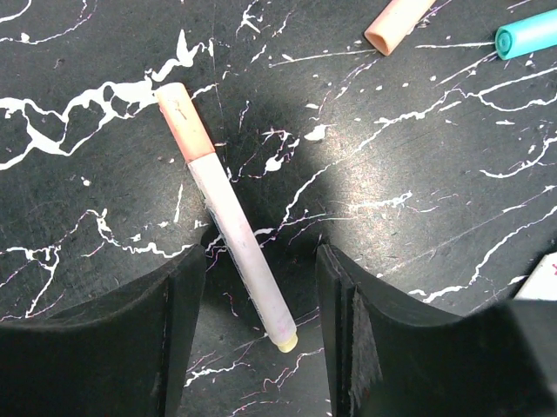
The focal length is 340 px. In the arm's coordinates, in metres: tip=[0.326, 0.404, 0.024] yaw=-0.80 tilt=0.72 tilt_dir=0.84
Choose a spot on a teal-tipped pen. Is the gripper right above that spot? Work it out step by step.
Teal-tipped pen: pixel (528, 35)
Where the gripper would land: (260, 250)
Offset right in the picture ~ 0.099 m
Offset up in the picture ~ 0.086 m
Picture right, in the arm's axes = (cos(yaw), sin(yaw)) = (cos(-0.80), sin(-0.80)) = (0.697, -0.717)
Picture up, in the arm's axes = (-sin(yaw), cos(yaw)) = (0.717, 0.697)
Move = offset right * picture right + offset up * picture up = 0.099 * (0.697, -0.717) + 0.086 * (0.717, 0.697) = (0.131, -0.011) m
Goal = tip + move = (0.326, 0.404) + (0.131, -0.011) = (0.457, 0.393) m
Length of the move = sqrt(0.131**2 + (-0.011)**2) = 0.131 m
Lined up (within 0.02 m)? 0.131 >= 0.02, so no
